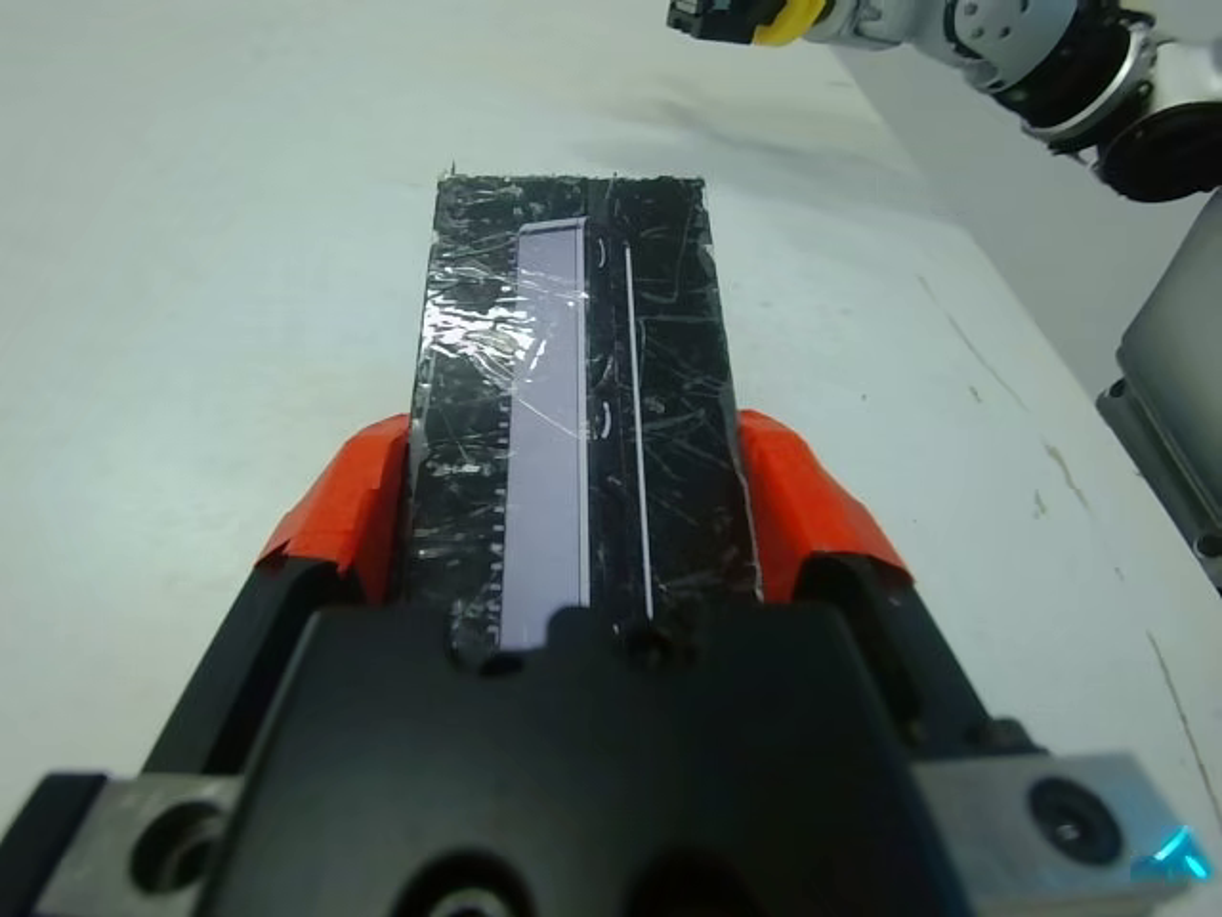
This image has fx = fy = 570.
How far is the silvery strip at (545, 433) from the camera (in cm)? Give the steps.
Actual span ~ 1.5 cm
Edge pixels: (510, 432), (586, 435)
Apparent span = sqrt((586 - 510)**2 + (435 - 432)**2) = 76 px
Distance from the camera = focal length * actual span / apparent span = 570 * 1.5 / 76 = 11.2 cm
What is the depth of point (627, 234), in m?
0.134
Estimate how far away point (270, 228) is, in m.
0.198
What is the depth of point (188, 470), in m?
0.138
